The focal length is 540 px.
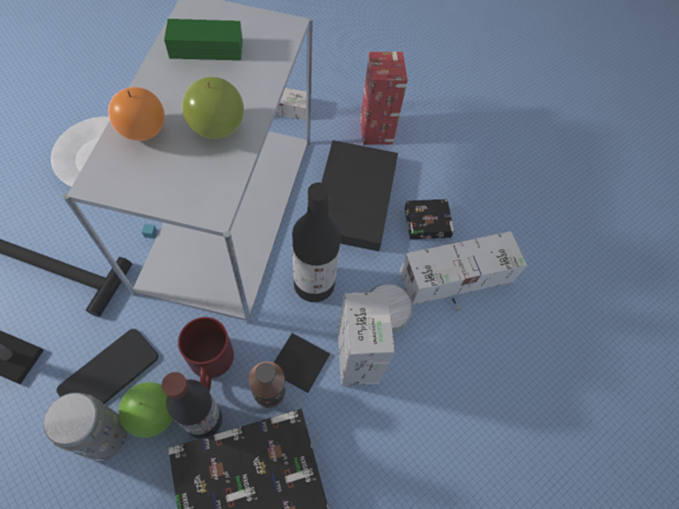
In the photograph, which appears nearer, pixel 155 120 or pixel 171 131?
pixel 155 120

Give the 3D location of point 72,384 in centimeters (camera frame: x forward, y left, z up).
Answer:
(88.1, 43.5, -21.3)

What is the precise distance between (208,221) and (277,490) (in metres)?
0.404

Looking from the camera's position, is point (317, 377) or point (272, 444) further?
point (317, 377)

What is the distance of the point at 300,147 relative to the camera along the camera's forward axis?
1.133m

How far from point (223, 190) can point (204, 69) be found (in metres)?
0.223

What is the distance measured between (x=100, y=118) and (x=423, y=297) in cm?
75.8

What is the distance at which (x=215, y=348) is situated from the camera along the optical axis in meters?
0.928

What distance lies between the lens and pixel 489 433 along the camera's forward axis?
0.893 m

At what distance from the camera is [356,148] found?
3.643ft

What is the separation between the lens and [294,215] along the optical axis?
3.497 ft

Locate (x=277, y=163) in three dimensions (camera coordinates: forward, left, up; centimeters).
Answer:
(111.0, 12.8, 18.8)

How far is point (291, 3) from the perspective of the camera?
4.441 feet

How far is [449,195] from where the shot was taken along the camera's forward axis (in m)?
1.111

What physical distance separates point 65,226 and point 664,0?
5.211 feet

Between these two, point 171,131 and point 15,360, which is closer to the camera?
point 171,131

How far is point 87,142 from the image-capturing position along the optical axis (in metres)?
1.113
